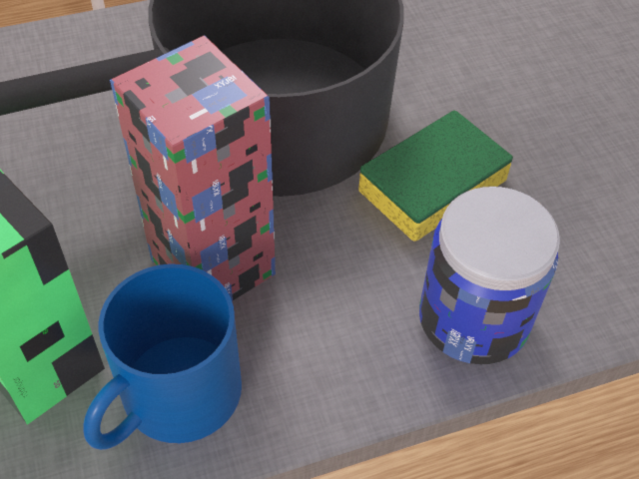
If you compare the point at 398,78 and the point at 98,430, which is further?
the point at 398,78

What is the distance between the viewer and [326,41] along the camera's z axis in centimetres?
82.6

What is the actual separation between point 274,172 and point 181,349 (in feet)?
0.53

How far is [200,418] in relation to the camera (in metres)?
0.57

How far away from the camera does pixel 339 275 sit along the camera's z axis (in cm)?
67.9

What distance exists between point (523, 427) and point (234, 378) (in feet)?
3.63

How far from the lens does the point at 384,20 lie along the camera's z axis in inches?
29.31

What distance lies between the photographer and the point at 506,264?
21.79 inches

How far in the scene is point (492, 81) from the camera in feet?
2.67

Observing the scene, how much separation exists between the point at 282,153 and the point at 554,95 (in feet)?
0.92

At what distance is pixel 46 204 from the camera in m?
0.72

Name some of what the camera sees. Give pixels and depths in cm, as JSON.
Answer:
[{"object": "sponge", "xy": [432, 173], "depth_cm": 70.5}, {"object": "jar", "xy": [488, 274], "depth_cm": 54.9}, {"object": "mug", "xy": [168, 340], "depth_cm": 63.7}]

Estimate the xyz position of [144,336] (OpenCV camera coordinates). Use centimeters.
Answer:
(-12.2, 6.8, 61.7)

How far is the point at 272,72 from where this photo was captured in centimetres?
80.8

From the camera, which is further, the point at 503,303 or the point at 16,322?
the point at 503,303

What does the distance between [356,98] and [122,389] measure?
0.28 metres

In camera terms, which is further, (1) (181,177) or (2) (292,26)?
(2) (292,26)

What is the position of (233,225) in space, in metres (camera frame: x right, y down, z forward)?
(-0.058, -0.010, 0.595)
